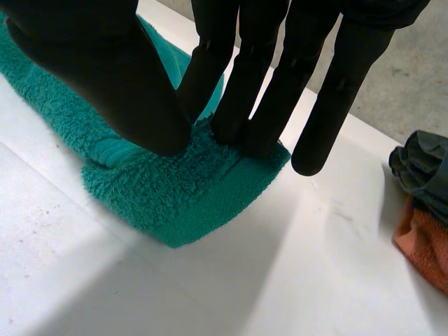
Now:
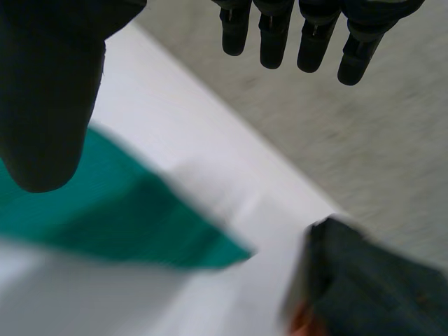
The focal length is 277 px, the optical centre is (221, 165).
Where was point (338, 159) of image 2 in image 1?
[407, 96]
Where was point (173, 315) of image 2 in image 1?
[276, 212]
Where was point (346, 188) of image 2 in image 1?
[422, 126]
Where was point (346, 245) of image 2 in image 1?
[447, 142]
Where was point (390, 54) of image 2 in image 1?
out of view
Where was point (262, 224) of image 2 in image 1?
[340, 155]
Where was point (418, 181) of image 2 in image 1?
out of view
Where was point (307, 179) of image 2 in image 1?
[375, 125]
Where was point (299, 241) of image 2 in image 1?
[382, 170]
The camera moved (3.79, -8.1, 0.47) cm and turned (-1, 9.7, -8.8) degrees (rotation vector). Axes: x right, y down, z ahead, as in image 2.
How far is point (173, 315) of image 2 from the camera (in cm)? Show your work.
Match in image 1: (276, 212)
Lens distortion: small
With the camera's turn undone = (276, 212) rotated by (1, -9.7, 8.8) degrees = (221, 210)
Disparity in y = 210 - 315 = -105 px
Pixels from centre = 210 - 165 = 45 px
Depth = (focal length * move down - pixels from centre * move ahead) / disparity = (277 * (-8.1) - 45 * 0.47) / (-105) = (-2243.7 - 21.15) / (-105) = -2264.85 / (-105) = 21.6 cm
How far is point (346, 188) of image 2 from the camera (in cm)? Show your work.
Match in image 1: (422, 126)
Lens distortion: small
With the camera's turn undone = (422, 126) rotated by (1, -9.7, 8.8) degrees = (362, 150)
Disparity in y = 150 - 188 = -38 px
Pixels from centre = 150 - 165 = -15 px
Depth = (focal length * move down - pixels from centre * move ahead) / disparity = (277 * (-8.1) - (-15) * 0.47) / (-38) = (-2243.7 - (-7.05)) / (-38) = -2236.65 / (-38) = 58.9 cm
